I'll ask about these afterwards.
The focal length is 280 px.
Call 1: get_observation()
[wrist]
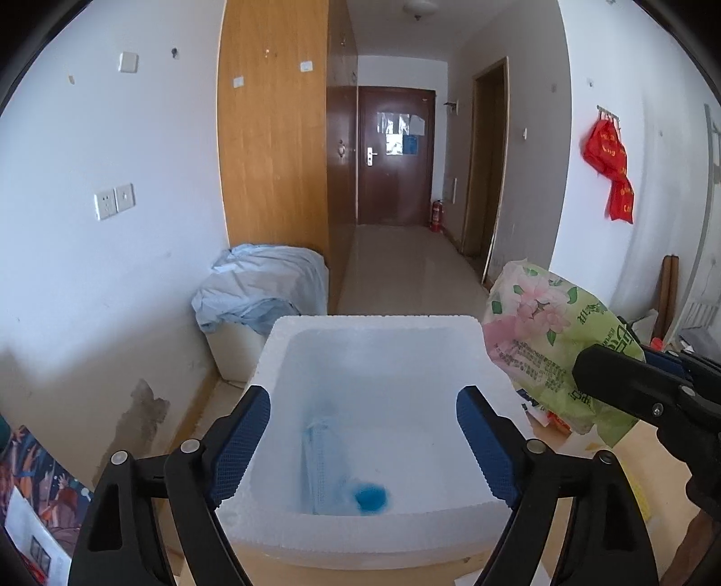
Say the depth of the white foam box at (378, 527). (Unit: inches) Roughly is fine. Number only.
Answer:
4
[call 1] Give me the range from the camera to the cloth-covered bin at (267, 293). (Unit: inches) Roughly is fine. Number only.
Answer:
43
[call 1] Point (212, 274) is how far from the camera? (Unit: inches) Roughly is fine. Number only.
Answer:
49
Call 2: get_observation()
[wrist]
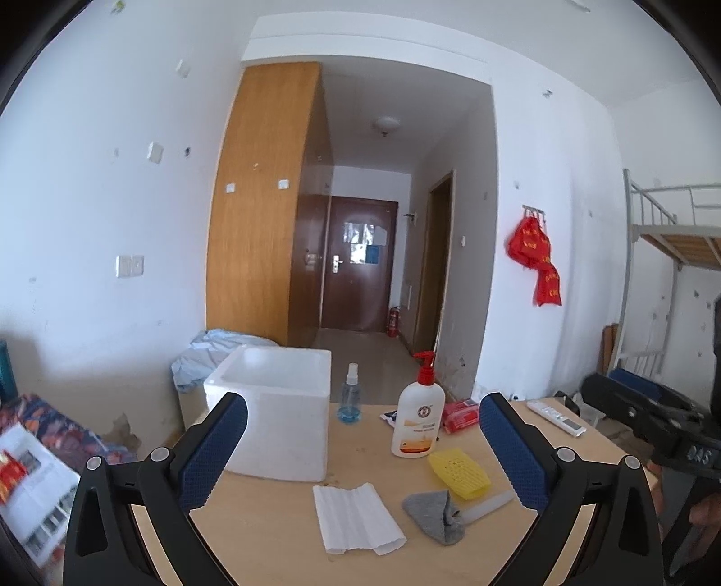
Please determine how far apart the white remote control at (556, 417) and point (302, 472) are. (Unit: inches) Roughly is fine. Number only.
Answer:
23
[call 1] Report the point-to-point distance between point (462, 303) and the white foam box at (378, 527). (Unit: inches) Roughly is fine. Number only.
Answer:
82
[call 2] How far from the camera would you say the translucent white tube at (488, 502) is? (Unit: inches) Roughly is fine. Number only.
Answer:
12
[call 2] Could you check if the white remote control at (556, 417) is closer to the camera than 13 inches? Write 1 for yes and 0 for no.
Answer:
0
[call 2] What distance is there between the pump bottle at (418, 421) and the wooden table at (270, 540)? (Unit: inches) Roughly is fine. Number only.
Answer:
12
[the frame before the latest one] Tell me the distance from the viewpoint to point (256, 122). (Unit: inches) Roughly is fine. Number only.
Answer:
42
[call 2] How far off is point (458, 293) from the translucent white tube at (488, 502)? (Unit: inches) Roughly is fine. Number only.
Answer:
77
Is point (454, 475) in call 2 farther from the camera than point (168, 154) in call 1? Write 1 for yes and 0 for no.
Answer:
0
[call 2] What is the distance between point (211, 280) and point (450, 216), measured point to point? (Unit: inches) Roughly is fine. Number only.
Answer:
81
